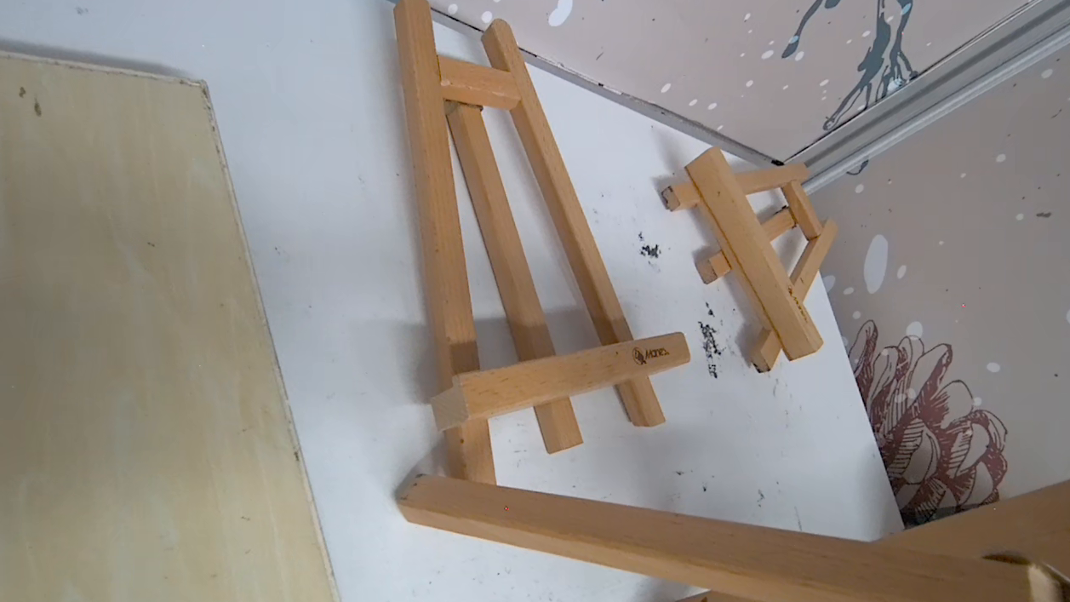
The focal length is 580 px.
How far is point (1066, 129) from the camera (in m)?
0.570
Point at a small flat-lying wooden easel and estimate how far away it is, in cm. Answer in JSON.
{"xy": [717, 192], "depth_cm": 50.5}
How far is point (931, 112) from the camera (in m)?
0.658
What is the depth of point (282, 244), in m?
0.280
